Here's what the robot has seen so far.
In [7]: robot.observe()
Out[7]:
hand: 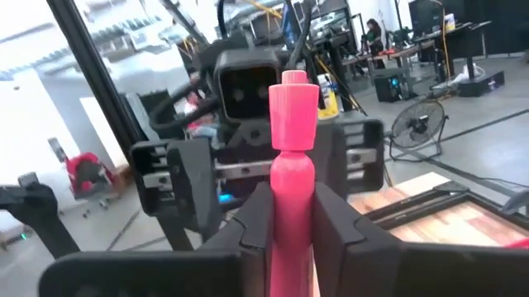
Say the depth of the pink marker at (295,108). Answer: approximately 0.09 metres
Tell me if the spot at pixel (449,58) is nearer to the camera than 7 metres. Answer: yes
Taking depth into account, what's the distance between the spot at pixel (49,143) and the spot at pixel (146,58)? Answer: approximately 2.37 metres
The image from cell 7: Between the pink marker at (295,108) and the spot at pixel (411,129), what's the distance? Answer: approximately 3.00 metres
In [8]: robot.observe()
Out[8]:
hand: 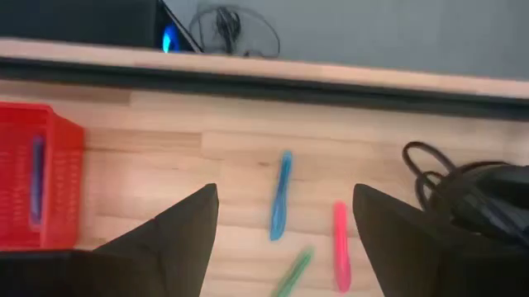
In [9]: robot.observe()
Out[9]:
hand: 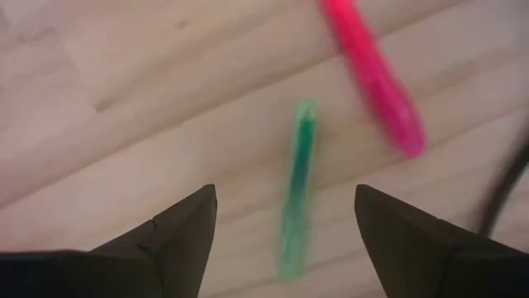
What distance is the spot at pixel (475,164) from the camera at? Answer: approximately 0.12 metres
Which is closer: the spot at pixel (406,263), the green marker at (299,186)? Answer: the spot at pixel (406,263)
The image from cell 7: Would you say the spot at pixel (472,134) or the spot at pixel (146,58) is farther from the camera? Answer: the spot at pixel (146,58)
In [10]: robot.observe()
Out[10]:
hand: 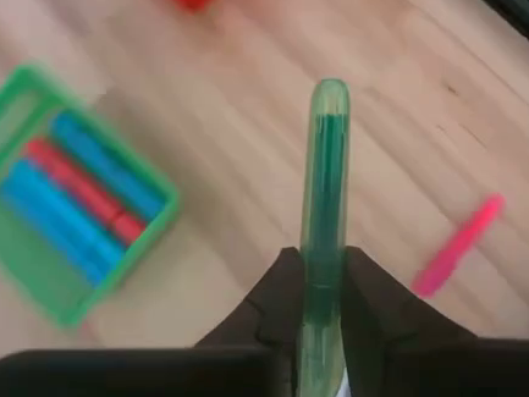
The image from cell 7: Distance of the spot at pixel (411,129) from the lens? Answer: approximately 2.68 metres
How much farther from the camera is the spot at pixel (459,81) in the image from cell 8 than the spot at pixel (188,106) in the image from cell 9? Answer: 0.13 metres
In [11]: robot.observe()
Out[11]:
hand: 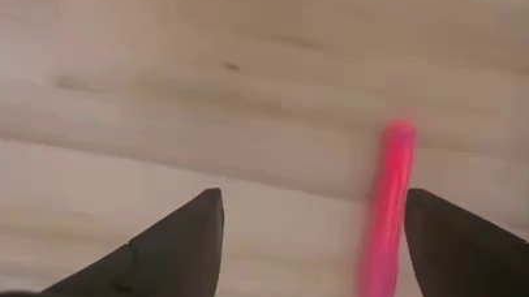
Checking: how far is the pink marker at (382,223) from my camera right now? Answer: approximately 0.16 metres
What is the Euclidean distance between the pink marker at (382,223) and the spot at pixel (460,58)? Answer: approximately 0.07 metres
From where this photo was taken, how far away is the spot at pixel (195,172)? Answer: approximately 0.16 metres
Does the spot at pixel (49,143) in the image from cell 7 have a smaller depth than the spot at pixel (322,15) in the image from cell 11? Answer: no
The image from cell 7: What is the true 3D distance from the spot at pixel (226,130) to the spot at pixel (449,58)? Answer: approximately 5.07 metres
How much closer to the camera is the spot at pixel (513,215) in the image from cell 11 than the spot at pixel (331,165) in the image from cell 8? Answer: 0.10 metres
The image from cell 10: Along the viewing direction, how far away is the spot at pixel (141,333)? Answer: approximately 0.30 metres
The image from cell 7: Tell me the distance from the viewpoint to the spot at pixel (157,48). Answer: approximately 5.36 metres
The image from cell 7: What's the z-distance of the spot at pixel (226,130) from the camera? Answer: approximately 0.20 metres
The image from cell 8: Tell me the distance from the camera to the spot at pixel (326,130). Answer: approximately 0.27 metres
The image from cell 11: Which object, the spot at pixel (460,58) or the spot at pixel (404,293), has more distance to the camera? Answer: the spot at pixel (404,293)
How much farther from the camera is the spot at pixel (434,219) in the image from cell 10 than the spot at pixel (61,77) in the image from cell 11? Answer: 0.13 metres
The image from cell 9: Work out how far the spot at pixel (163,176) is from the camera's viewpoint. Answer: approximately 0.14 metres
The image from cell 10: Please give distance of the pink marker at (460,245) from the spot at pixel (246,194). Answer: approximately 0.15 metres
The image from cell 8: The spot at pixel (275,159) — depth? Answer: approximately 0.27 metres
